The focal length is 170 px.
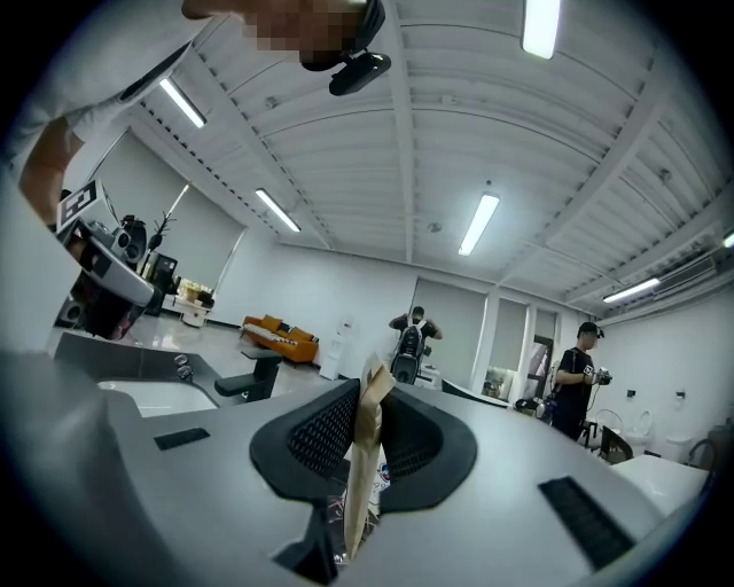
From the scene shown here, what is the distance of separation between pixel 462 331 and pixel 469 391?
1.16m

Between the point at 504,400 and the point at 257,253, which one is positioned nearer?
the point at 504,400

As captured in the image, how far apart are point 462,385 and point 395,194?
3.59 m

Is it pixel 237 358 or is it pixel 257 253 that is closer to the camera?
pixel 237 358

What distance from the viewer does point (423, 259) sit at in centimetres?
343.5

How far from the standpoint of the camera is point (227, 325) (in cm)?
367.7

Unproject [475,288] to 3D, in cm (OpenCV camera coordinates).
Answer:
(224.4, -15.4, 330.1)

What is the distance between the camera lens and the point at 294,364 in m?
3.28

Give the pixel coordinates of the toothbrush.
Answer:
(365, 460)

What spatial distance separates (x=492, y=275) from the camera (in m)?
3.03

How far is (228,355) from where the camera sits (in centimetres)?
238.3

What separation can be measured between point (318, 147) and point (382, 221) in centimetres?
151.9

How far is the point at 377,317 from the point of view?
3.58m

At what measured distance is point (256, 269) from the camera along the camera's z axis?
4215 millimetres

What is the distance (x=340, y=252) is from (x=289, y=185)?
1.99 meters

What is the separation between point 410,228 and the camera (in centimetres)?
253.5

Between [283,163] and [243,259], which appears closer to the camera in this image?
[283,163]

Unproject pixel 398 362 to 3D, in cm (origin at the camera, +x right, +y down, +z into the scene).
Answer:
(43.3, 95.8, 236.4)
